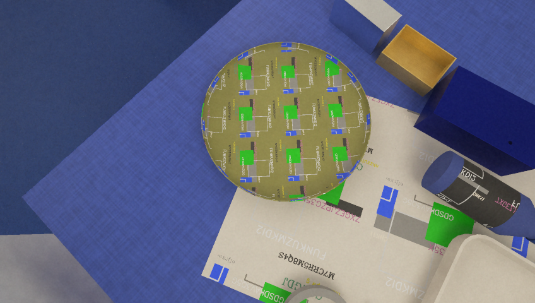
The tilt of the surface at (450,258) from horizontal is 90 degrees.
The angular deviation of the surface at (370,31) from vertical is 0 degrees.
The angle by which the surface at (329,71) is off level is 27 degrees.
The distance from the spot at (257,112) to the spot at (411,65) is 25.9 centimetres.
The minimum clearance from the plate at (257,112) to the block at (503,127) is 7.2 centimetres.
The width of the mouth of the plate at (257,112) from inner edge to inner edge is 24.3 centimetres.
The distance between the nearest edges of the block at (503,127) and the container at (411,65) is 0.4 centimetres.
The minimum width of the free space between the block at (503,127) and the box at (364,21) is 10.7 centimetres.
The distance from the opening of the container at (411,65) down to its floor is 2.6 centimetres.
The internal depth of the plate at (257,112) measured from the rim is 2.1 centimetres.
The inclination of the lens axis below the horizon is 75 degrees.
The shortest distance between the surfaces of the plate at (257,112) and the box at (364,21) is 5.7 centimetres.
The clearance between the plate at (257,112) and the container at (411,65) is 5.6 centimetres.
